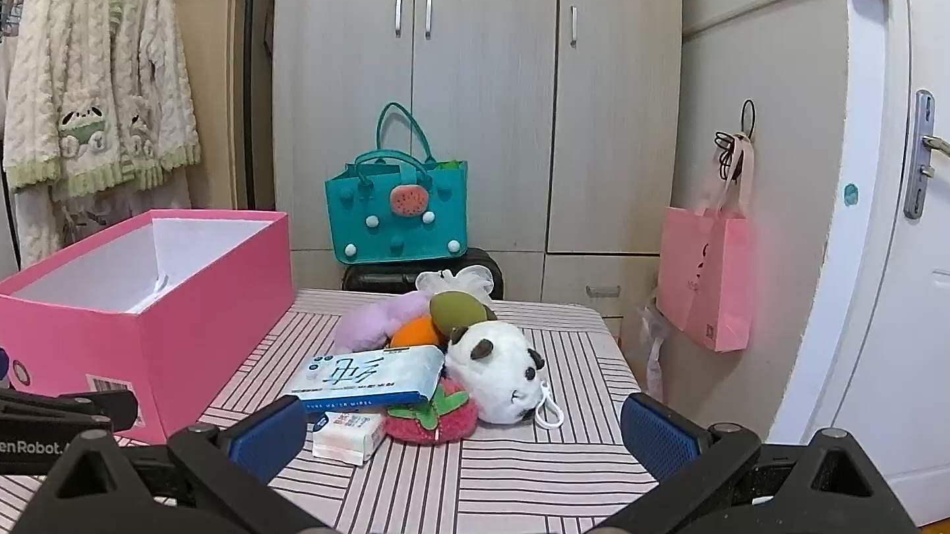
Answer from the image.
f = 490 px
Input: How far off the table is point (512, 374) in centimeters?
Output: 5.3
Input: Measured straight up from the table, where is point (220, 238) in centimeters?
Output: 8.1
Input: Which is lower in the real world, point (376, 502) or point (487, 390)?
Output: point (376, 502)
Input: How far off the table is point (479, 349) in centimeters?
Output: 6.7
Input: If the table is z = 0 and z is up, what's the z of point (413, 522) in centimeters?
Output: 0.0
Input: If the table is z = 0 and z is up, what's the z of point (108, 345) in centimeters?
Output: 8.5
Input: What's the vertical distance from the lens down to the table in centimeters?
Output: 23.0
